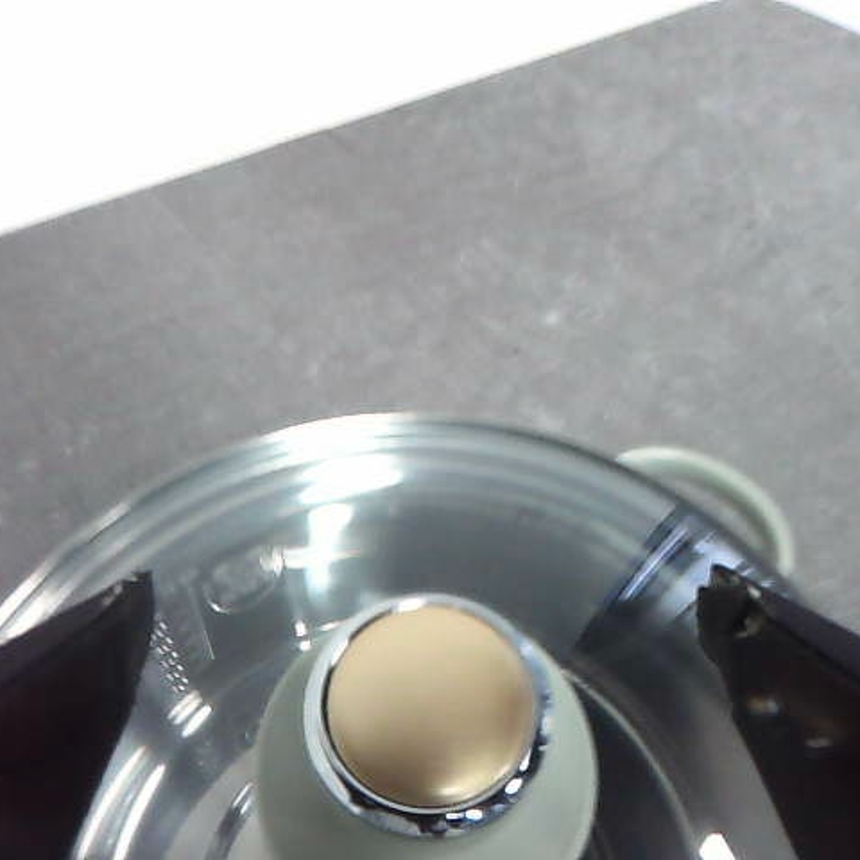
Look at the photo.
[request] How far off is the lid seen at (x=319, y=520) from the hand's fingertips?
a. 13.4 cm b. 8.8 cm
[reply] a
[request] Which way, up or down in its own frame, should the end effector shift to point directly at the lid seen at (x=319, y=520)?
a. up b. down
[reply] b
